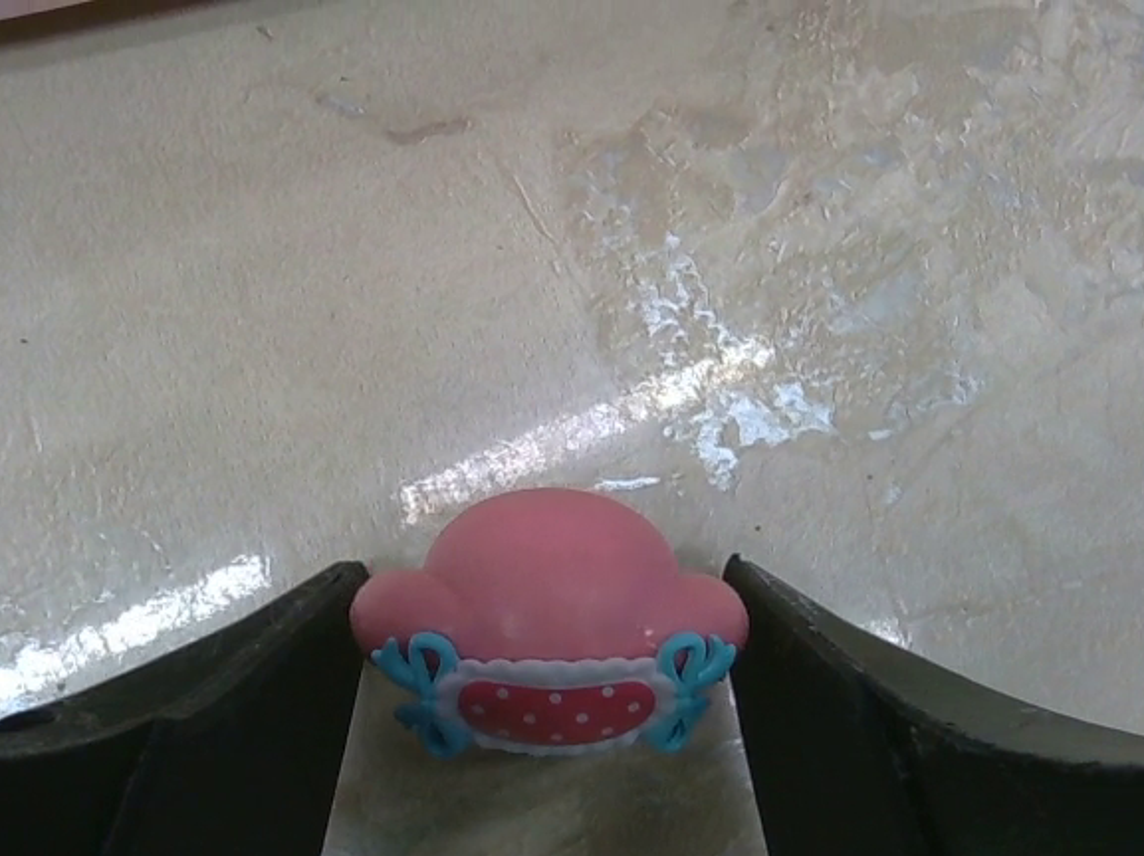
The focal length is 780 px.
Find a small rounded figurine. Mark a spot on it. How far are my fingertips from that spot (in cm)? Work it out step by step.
Where the fingertips would meet: at (539, 581), depth ~ 14.9 cm
Small rounded figurine: at (552, 633), depth ~ 10.2 cm
Ahead = object depth - fingertip depth = 10.2 - 14.9 = -4.7 cm
Right of the fingertips ~ 0.2 cm
Down from the fingertips ~ 0.1 cm
Straight-line distance = sqrt(ahead**2 + right**2 + down**2) = sqrt((-4.7)**2 + 0.2**2 + 0.1**2) = 4.7 cm
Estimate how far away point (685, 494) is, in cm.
15.8
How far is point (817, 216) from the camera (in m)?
0.165
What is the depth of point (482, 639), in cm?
10.3
